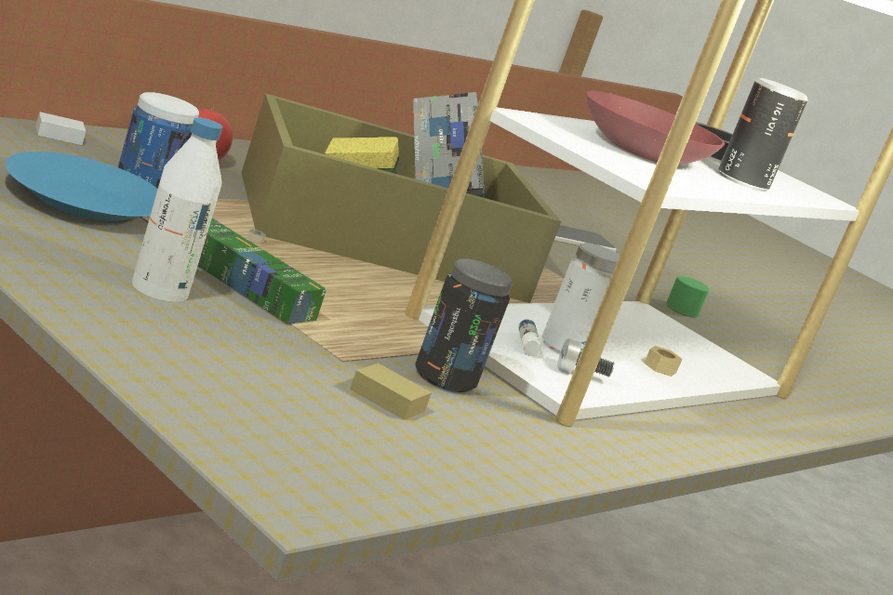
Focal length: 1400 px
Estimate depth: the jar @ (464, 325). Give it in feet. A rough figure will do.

The distance between the camera and the jar @ (464, 325) comes out to 5 ft.

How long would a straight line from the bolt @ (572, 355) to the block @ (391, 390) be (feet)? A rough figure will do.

The distance from the bolt @ (572, 355) to the block @ (391, 390) is 1 ft.

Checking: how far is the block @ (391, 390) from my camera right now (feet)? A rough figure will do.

From where the picture was taken, the block @ (391, 390) is about 5 ft away.

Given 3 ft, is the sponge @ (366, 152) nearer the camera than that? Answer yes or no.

No

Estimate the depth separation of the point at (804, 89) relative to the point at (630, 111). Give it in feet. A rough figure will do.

The depth gap between the point at (630, 111) and the farther point at (804, 89) is 8 ft.

